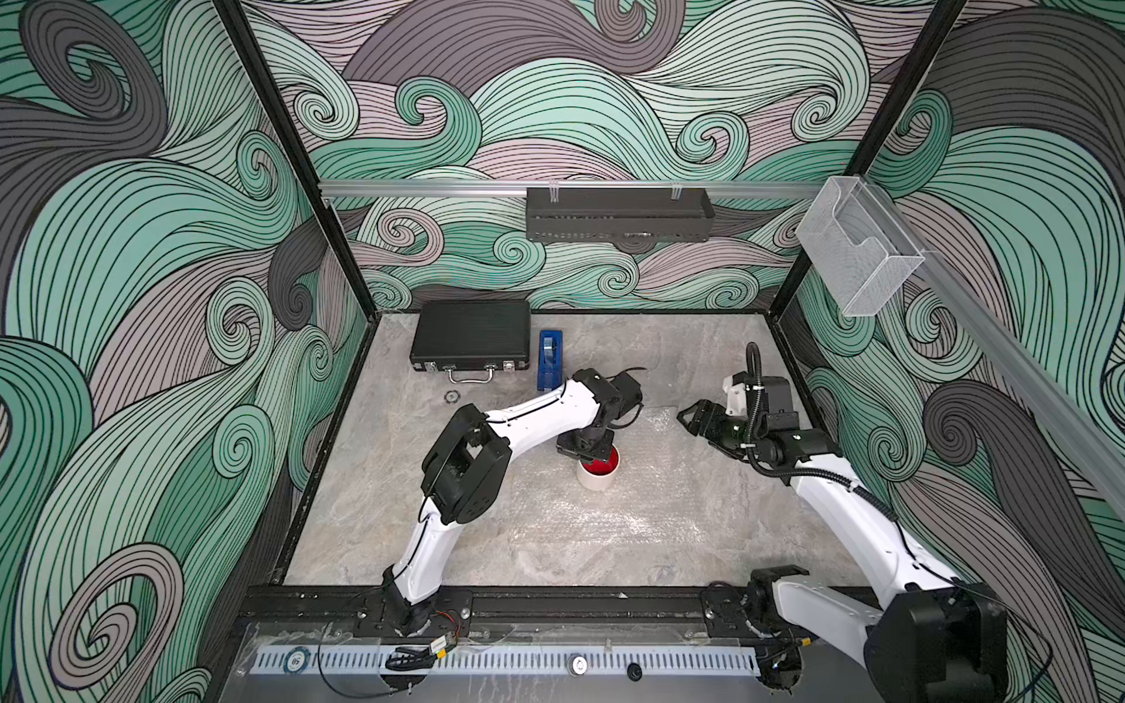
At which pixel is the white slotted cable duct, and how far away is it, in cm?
(453, 661), 70.8 cm
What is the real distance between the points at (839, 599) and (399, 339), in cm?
106.9
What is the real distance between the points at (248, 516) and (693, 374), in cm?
100.1
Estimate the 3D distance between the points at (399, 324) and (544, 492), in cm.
64.4
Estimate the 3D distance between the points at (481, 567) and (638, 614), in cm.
29.6
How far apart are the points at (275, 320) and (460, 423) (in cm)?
57.3
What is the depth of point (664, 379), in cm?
109.0
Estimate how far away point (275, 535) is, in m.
0.858
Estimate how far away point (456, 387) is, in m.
1.072
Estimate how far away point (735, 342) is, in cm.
116.8
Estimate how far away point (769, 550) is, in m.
0.822
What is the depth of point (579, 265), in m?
1.163
